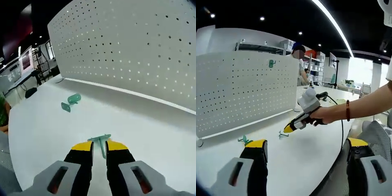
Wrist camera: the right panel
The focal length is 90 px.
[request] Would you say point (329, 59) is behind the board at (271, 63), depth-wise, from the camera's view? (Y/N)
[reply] Y.
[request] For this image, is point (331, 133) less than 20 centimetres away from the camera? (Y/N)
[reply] N.
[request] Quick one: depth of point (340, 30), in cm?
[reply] 171.8 centimetres.
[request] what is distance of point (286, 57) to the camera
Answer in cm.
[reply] 48.8 centimetres.
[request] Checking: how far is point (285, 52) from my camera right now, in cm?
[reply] 253.9 centimetres.
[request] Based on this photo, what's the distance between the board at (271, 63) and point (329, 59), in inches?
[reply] 68.2 inches.
